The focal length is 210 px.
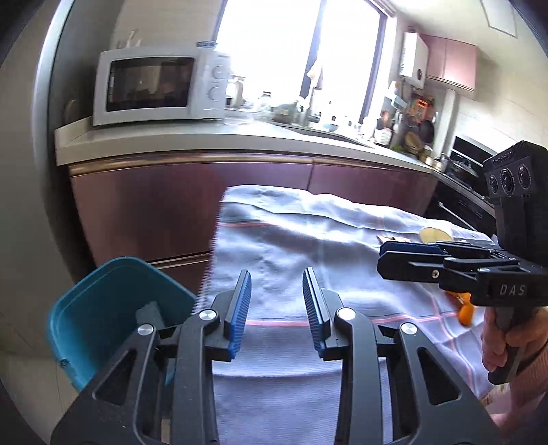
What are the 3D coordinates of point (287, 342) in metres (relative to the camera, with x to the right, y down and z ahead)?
(0.009, 0.099, 0.151)

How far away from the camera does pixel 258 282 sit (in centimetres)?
20.4

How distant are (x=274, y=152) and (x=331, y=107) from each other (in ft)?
2.987

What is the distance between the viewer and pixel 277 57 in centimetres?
99.1

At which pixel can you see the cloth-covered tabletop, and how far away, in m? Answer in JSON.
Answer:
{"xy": [281, 246], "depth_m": 0.253}

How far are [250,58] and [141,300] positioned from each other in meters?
1.235

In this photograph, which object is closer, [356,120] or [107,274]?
[107,274]

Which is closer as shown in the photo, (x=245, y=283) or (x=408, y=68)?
(x=245, y=283)

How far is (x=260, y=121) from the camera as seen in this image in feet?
2.909

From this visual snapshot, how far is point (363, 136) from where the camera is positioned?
1.603 m

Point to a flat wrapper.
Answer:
(389,238)

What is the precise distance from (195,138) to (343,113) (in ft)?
4.040

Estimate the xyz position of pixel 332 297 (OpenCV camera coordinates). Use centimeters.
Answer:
(2.5, 3.4, 8.9)

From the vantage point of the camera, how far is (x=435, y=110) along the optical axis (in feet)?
4.993

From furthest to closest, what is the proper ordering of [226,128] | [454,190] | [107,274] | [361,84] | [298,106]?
[361,84]
[454,190]
[298,106]
[226,128]
[107,274]

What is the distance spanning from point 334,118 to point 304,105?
312mm

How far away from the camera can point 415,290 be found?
0.230m

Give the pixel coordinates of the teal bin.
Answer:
(103, 308)

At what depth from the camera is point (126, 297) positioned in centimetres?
23.4

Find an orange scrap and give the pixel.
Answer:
(466, 313)

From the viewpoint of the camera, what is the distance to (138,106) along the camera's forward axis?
447 mm
